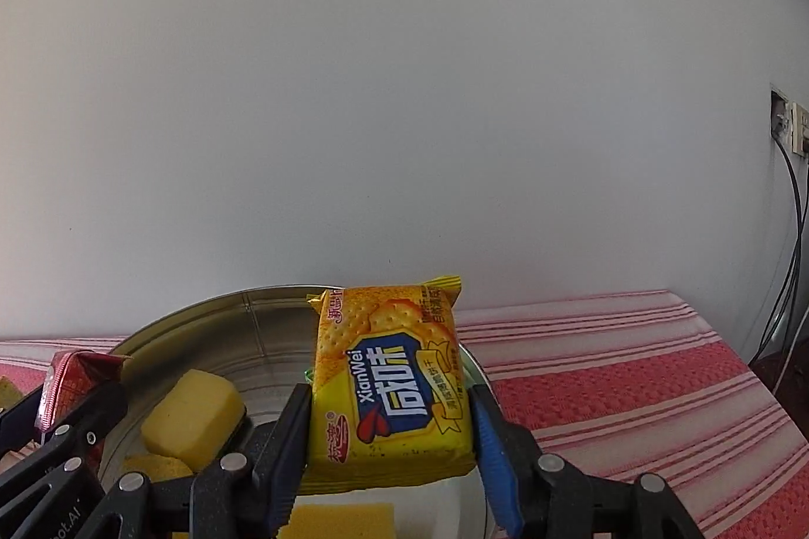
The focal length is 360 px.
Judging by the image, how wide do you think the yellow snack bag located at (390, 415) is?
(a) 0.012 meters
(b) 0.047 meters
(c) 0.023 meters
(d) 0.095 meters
b
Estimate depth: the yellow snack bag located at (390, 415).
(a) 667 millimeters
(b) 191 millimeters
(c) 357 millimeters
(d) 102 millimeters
d
